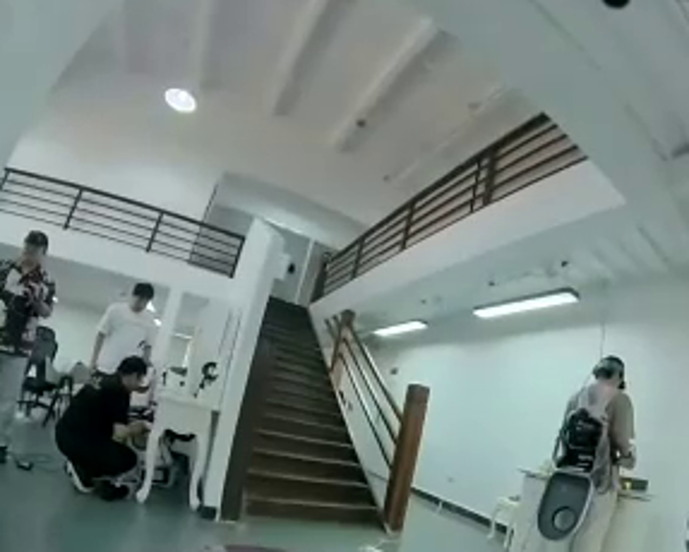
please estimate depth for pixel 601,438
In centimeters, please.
174.8 cm
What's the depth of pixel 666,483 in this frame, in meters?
1.702 m
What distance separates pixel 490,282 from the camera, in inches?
141.4 in
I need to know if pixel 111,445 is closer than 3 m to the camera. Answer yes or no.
Yes
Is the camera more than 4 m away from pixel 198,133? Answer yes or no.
Yes
